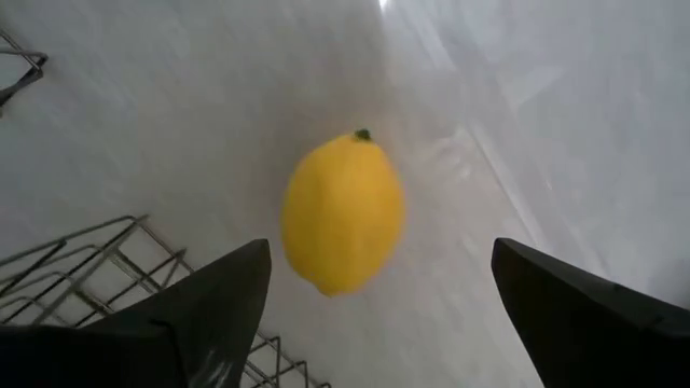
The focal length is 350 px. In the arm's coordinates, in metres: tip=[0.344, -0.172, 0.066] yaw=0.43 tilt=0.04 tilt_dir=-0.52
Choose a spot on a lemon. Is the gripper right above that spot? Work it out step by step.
Lemon: at (343, 211)
Where the gripper would land: (379, 236)
Offset right in the picture ≈ -0.013 m
Offset up in the picture ≈ 0.010 m
Picture right, in the arm's axes = (cos(yaw), sin(yaw)) = (cos(0.43), sin(0.43)) = (0.909, 0.417)
Picture up, in the arm's axes = (-sin(yaw), cos(yaw)) = (-0.417, 0.909)
Move = offset right × picture right + offset up × picture up = -0.013 × (0.909, 0.417) + 0.010 × (-0.417, 0.909) = (-0.016, 0.004) m
Target = tip + move = (0.344, -0.172) + (-0.016, 0.004) = (0.328, -0.168) m
Length of the move = √((-0.016)² + 0.004²) = 0.016 m
Lined up (within 0.02 m)? 0.016 < 0.02, so yes
